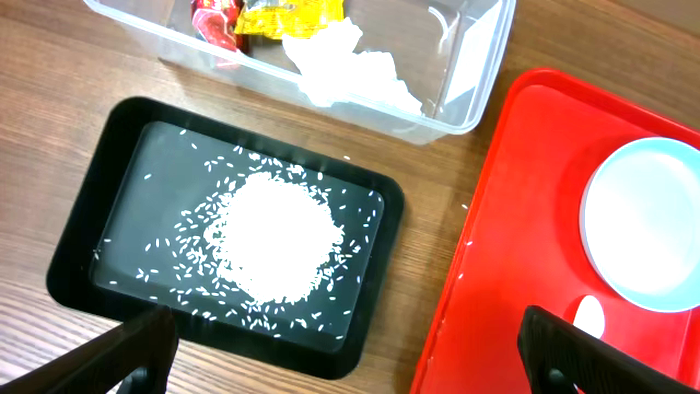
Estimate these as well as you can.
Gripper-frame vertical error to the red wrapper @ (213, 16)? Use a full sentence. In gripper coordinates, the vertical delta from the gripper's pointing axis to the red wrapper @ (213, 16) is 0.079 metres up.
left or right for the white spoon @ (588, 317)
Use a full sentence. To bring the tool in line with the white spoon @ (588, 317), nudge it right.
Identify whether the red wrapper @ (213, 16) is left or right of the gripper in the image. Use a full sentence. With respect to the fingers, the red wrapper @ (213, 16) is located on the left.
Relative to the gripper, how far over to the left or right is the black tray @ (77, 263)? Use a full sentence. The side-to-side move that centers the gripper on the black tray @ (77, 263) is 0.237 metres to the left.
